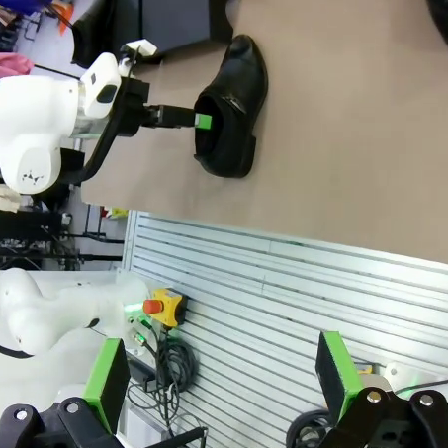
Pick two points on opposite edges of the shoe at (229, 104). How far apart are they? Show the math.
Real span ~ 10.4 cm
Endpoints: (198, 98), (259, 111)
Span in pixels = sqrt((259 - 198)**2 + (111 - 98)**2) = 62 px
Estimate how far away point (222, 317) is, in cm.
81.9
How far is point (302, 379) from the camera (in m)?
0.672
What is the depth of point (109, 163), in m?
0.920
